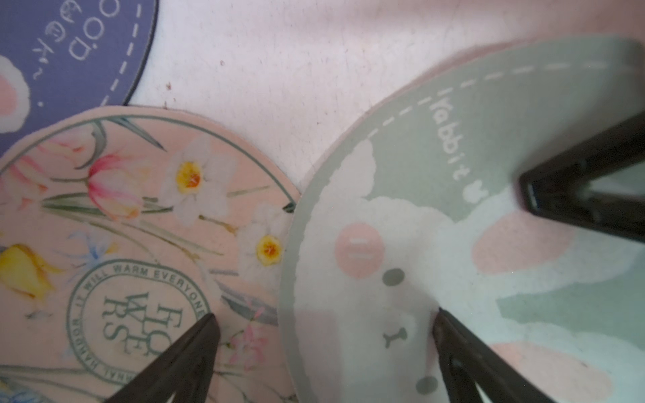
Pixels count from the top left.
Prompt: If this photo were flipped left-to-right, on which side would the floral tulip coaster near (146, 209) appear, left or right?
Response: right

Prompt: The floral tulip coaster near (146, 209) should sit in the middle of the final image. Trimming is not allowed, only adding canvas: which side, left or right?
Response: left

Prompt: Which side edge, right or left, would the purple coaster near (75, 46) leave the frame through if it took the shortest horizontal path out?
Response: left

